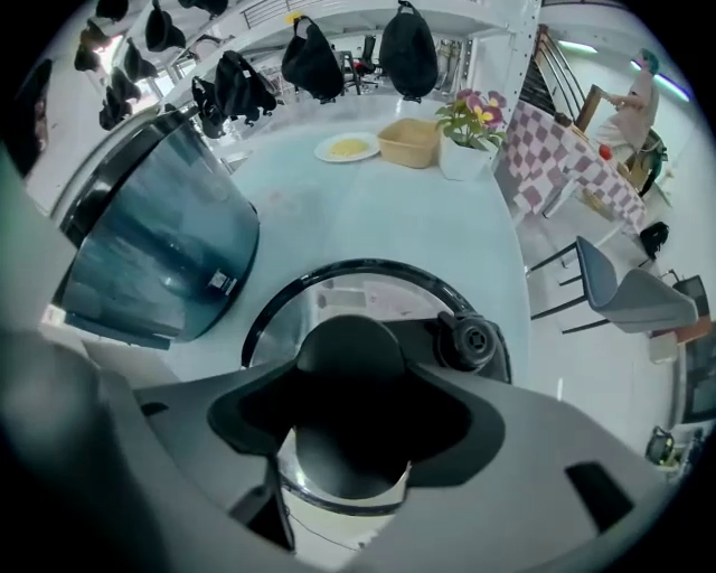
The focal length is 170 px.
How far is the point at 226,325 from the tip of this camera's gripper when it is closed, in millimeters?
193

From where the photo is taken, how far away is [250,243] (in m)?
0.216

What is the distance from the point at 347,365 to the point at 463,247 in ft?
0.699

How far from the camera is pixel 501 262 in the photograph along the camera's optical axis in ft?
0.634

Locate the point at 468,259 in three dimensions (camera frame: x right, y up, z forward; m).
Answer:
(0.150, 0.031, 0.201)

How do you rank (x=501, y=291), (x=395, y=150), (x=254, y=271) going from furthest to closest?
(x=395, y=150) > (x=254, y=271) > (x=501, y=291)

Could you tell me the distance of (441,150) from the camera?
231 mm

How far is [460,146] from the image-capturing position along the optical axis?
0.634ft

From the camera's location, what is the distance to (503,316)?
168 mm

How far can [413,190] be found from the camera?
0.838 ft

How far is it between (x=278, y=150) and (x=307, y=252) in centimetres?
39.9

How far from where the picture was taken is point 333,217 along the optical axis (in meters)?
0.245

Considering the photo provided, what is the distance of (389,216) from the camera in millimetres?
237

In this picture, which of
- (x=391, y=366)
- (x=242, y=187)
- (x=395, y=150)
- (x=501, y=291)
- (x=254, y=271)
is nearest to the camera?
(x=391, y=366)

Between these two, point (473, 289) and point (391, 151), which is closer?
point (473, 289)

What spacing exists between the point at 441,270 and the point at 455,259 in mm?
29

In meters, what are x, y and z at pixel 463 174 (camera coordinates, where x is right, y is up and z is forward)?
(0.194, 0.195, 0.242)

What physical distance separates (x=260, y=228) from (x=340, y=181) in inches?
6.46

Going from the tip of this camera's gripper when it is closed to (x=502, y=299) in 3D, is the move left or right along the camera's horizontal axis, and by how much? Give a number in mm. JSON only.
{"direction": "right", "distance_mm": 195}

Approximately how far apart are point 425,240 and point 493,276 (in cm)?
10.6

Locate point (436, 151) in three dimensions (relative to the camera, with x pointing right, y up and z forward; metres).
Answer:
(0.153, 0.247, 0.253)

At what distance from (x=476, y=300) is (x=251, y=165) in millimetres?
592

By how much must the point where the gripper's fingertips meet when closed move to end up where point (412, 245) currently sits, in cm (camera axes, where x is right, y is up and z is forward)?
(8.2, 10.2, 10.9)

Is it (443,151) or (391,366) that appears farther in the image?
(443,151)

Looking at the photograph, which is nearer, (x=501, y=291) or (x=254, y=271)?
(x=501, y=291)

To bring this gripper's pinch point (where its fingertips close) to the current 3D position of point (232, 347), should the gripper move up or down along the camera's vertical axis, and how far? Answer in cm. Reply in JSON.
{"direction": "down", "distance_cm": 3.3}

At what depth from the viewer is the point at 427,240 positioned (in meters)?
0.216
